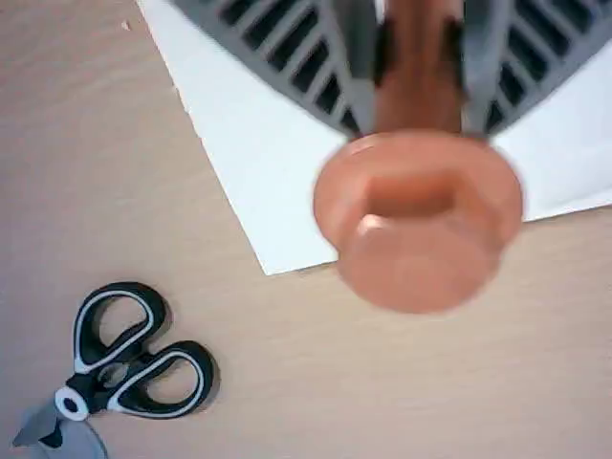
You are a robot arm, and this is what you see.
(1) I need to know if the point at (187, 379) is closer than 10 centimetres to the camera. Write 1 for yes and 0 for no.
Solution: 0
